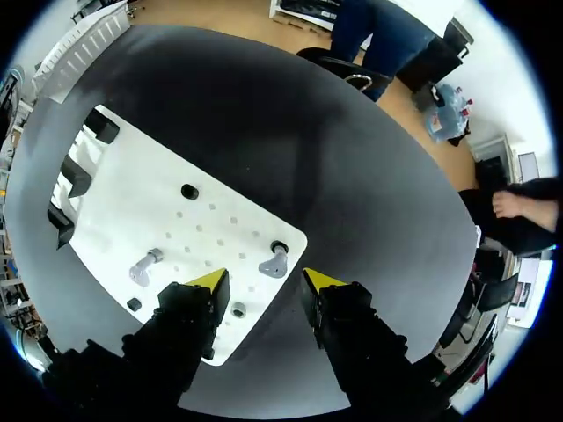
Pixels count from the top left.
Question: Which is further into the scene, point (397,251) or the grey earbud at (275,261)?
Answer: Point (397,251) is farther.

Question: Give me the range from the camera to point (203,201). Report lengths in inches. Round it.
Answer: That's 5in.

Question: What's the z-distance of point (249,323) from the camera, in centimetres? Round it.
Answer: That's 13cm.

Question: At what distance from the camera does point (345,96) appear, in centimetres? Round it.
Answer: 17cm or so.

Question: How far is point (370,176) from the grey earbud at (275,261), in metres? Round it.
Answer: roughly 0.13m

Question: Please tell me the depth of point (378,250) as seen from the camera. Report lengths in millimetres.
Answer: Roughly 159mm from the viewpoint.

